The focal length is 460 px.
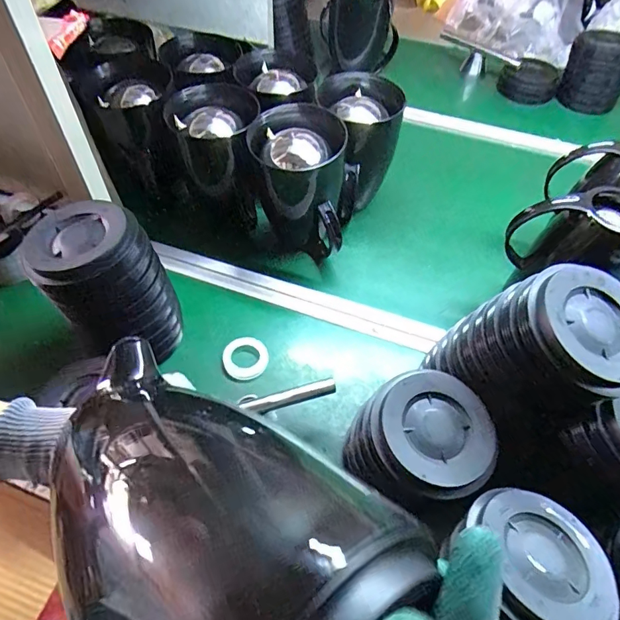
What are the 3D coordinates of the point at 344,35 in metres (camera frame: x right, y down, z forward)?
(0.070, -0.562, 0.947)

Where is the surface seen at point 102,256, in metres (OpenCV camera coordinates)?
(-0.210, -0.054, 0.467)

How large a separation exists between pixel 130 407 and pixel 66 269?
260 mm

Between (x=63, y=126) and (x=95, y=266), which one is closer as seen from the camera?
(x=95, y=266)

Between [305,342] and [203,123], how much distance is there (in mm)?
341

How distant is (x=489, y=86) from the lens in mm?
1092

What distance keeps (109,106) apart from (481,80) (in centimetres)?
84.7

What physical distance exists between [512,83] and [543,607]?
3.568ft

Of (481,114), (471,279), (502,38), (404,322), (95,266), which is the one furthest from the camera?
(502,38)

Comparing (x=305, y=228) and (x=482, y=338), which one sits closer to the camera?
(x=482, y=338)

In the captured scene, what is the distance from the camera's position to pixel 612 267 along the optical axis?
21.39 inches

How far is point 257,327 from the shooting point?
650mm

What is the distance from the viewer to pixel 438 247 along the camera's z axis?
0.777m

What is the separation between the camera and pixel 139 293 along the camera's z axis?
1.693 ft

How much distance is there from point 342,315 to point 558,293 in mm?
304

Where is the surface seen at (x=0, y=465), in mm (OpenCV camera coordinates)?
(-186, 94, 279)

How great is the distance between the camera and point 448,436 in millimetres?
439

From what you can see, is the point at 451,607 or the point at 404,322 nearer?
the point at 451,607

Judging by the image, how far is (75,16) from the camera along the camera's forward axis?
1.617 feet

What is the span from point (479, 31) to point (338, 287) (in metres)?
1.352

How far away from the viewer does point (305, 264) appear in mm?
721

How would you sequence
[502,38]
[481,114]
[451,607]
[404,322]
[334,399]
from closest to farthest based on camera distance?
[451,607], [334,399], [404,322], [481,114], [502,38]

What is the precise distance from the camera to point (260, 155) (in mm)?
615
